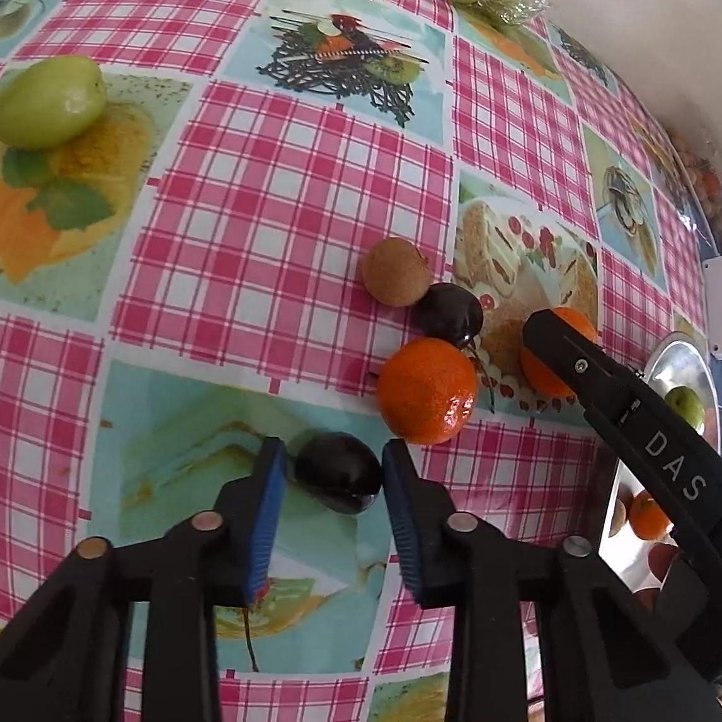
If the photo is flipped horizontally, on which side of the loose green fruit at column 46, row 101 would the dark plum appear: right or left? left
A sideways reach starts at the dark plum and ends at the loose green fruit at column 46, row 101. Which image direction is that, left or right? left
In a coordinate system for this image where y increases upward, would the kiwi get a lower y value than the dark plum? no
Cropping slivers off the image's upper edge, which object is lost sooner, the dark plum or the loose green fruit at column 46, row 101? the loose green fruit
